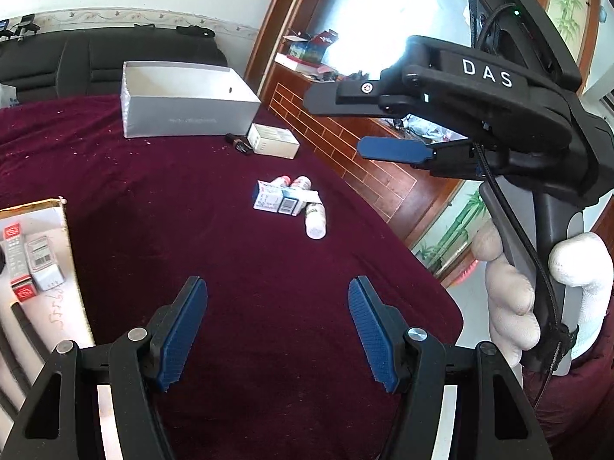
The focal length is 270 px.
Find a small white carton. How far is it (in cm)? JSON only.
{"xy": [274, 140], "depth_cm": 56.3}
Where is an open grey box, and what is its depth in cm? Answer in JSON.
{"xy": [188, 114], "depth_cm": 47.7}
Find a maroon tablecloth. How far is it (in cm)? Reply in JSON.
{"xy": [171, 198], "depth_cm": 37.4}
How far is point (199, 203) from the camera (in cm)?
38.8
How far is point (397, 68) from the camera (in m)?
0.08
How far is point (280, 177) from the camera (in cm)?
48.2
